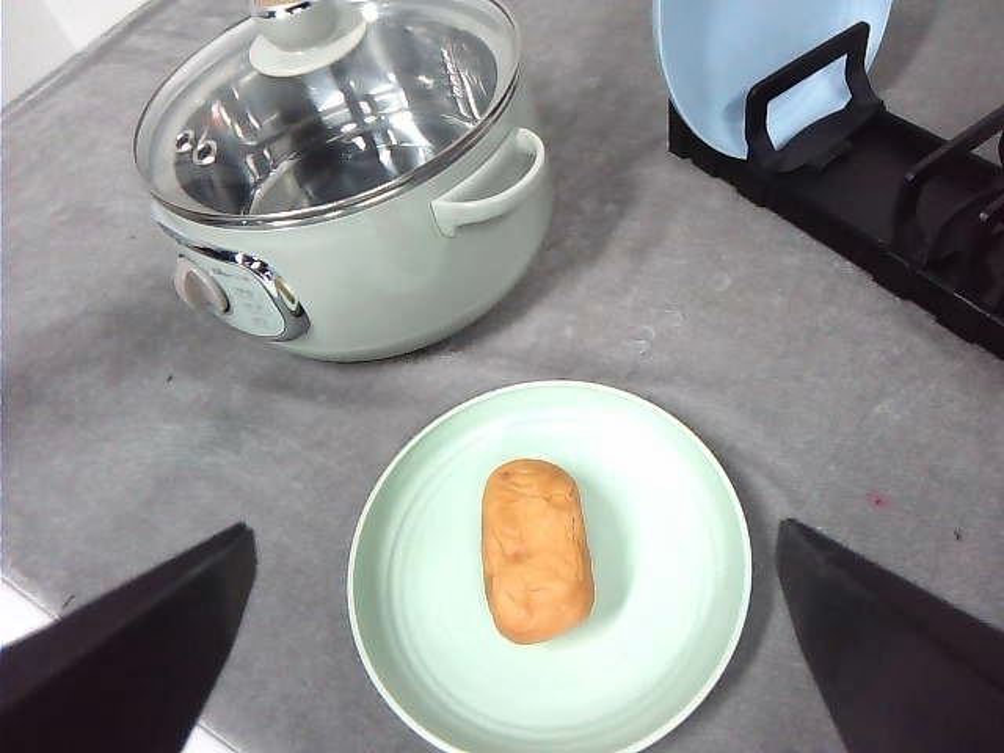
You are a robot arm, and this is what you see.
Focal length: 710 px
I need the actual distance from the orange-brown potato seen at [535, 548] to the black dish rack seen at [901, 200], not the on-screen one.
about 0.285 m
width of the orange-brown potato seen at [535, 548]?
about 0.048 m
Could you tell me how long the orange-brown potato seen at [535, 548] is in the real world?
about 0.085 m
